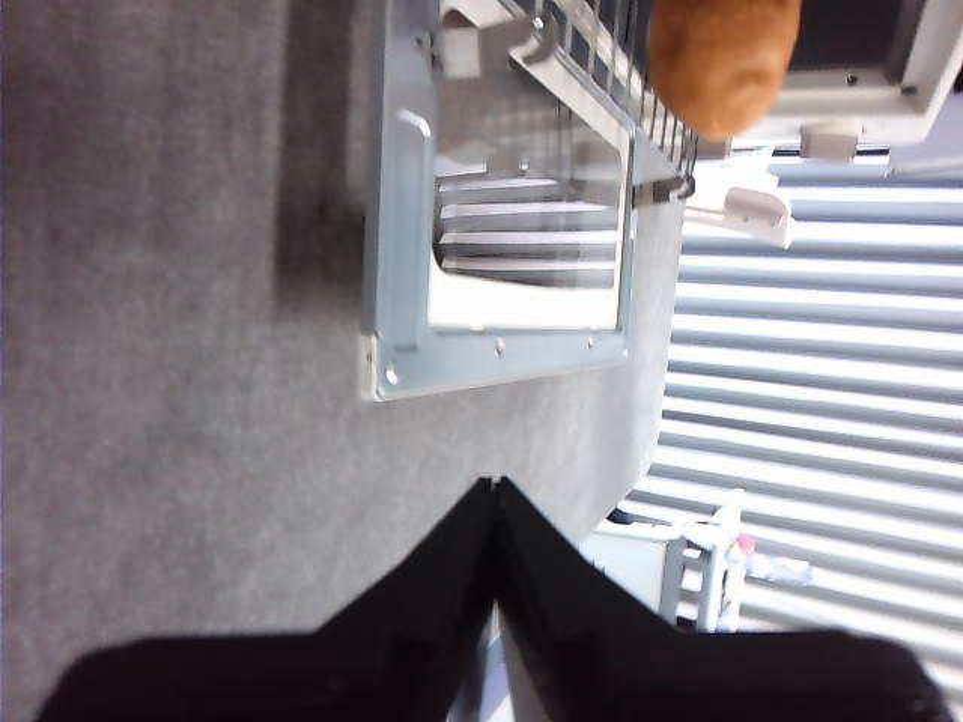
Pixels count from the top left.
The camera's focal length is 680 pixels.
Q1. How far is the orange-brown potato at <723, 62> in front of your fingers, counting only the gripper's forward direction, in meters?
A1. 0.181

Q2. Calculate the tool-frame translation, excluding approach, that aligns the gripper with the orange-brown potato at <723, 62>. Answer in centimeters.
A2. right: 8.7, up: 8.6

